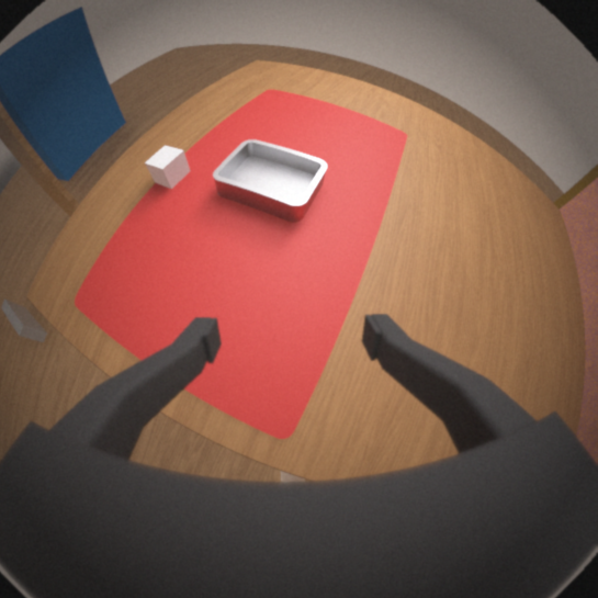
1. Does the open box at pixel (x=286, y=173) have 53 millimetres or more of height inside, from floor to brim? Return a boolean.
False
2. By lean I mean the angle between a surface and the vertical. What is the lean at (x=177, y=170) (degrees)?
About 0 degrees.
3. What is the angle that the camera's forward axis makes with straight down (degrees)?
About 19 degrees.
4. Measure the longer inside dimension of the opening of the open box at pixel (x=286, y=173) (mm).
About 106 millimetres.
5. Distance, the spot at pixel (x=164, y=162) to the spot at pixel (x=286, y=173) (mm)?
About 162 millimetres.
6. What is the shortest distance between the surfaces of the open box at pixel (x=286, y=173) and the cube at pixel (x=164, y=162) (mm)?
About 61 millimetres.
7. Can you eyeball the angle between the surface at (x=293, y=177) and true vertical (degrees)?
About 90 degrees.
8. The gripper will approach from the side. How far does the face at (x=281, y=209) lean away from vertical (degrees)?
About 0 degrees.
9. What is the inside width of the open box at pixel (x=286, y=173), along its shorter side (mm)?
About 77 millimetres.
